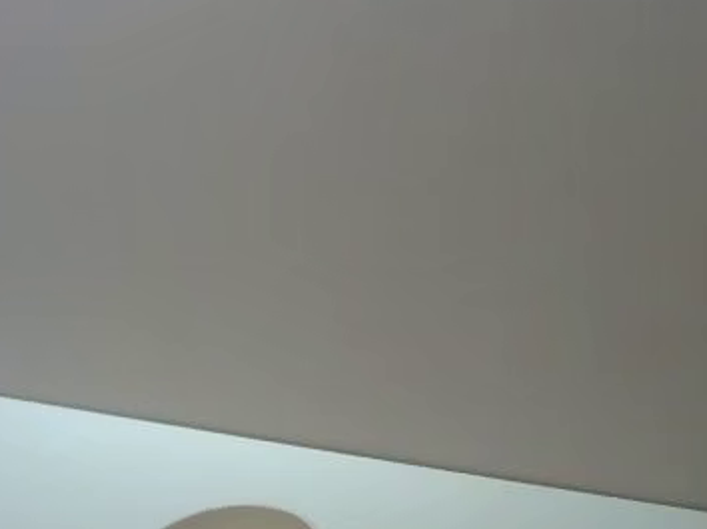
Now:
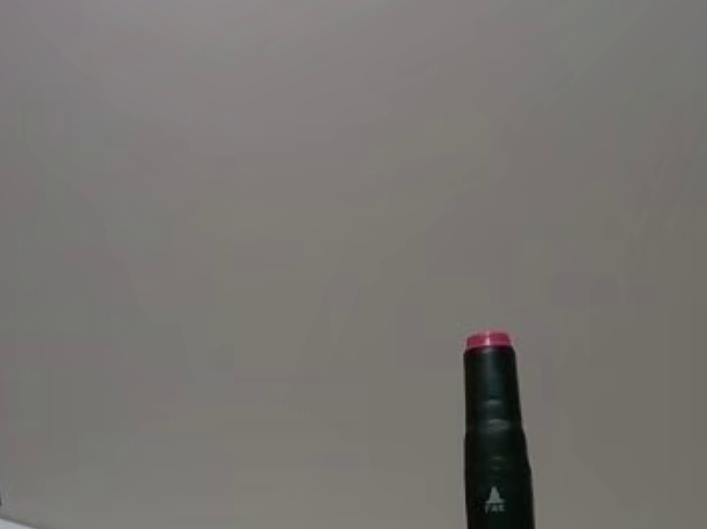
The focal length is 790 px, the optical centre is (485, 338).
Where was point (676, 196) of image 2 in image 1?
[443, 58]
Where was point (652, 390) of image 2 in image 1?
[430, 223]
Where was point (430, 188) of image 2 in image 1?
[229, 41]
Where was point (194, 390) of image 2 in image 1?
[14, 231]
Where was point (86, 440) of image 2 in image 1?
out of view
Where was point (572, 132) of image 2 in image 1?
out of view
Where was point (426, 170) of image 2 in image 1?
[224, 24]
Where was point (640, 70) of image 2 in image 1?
out of view
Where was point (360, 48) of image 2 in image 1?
out of view
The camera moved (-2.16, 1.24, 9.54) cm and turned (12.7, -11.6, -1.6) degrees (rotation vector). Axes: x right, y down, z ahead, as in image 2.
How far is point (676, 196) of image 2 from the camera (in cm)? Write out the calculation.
In image 1: (443, 58)
Lens distortion: small
With the camera's turn undone = (443, 58) rotated by (-12.7, 11.6, 1.6) degrees = (608, 243)
Shift in x = 608 − 676 = -68 px
Pixels from centre = 608 − 485 = 123 px
Depth = (focal length × move right − pixels from centre × move ahead) ÷ shift = (790 × (-2.16) − 123 × 9.54) ÷ (-68) = (-1706.4 − 1173.42) ÷ (-68) = -2879.82 ÷ (-68) = 42.4 cm
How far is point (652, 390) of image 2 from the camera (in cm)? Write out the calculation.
In image 1: (430, 223)
Lens distortion: small
With the camera's turn undone = (430, 223) rotated by (-12.7, 11.6, 1.6) degrees = (592, 400)
Shift in x = 592 − 652 = -60 px
Pixels from centre = 592 − 485 = 107 px
Depth = (focal length × move right − pixels from centre × move ahead) ÷ shift = (790 × (-2.16) − 107 × 9.54) ÷ (-60) = (-1706.4 − 1020.78) ÷ (-60) = -2727.18 ÷ (-60) = 45.5 cm
